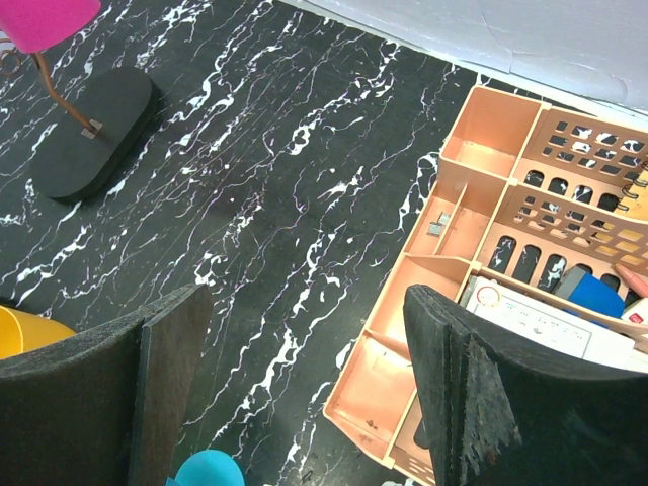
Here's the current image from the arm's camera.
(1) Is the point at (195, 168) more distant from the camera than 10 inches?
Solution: yes
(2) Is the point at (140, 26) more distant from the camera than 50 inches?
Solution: no
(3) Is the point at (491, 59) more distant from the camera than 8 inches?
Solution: yes
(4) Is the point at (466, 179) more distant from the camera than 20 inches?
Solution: no
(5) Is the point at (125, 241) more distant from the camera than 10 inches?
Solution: yes
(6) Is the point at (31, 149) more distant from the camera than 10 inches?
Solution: yes
